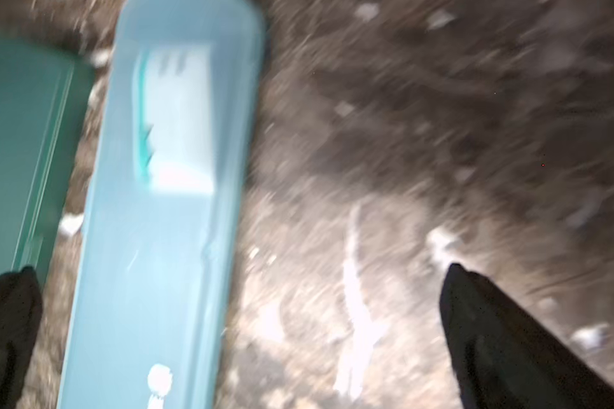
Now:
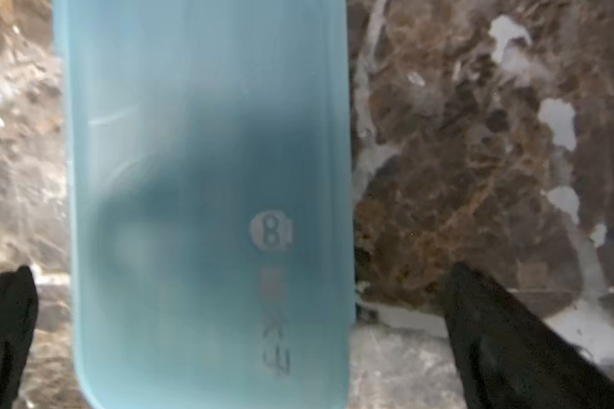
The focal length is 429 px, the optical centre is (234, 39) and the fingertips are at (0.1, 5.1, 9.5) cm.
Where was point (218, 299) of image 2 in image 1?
out of view
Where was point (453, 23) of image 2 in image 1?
[405, 234]
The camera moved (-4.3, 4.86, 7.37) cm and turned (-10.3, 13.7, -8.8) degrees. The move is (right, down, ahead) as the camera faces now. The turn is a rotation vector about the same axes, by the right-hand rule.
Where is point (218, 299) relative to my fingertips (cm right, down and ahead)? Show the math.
Match in image 1: out of view, so can't triangulate
Depth by eye ≈ 10.0 cm
Right of the camera ≈ -0.4 cm
Down from the camera ≈ 5.7 cm
Offset = (right, down, depth) - fingertips = (-0.4, 5.7, 10.0) - (0.1, 5.1, 9.5) = (-0.5, 0.6, 0.5) cm
Would the fingertips close on that exact spot? yes
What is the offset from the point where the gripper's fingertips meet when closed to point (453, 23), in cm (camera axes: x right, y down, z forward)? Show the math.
Match in image 1: (405, 234)
Lens distortion: small
With the camera's turn undone = (405, 234) rotated by (10.3, -13.7, 8.8) degrees = (266, 153)
Disparity in x = 266 - 453 = -187 px
Pixels from centre = 266 - 234 = 32 px
Depth = (focal length · move right - pixels from centre · move ahead) / disparity = (429 · (-4.3) - 32 · 7.37) / (-187) = (-1844.7 - 235.84) / (-187) = -2080.54 / (-187) = 11.1 cm
Right of the camera = (x - centre x) · depth / focal length = (453 - 234) · 11.1 / 429 = 5.7 cm
Down from the camera = (y - centre y) · depth / focal length = (23 - 39) · 11.1 / 429 = -0.4 cm
Offset = (right, down, depth) - fingertips = (5.7, -0.4, 11.1) - (0.1, 5.1, 9.5) = (5.6, -5.5, 1.6) cm
Would the fingertips close on that exact spot? no
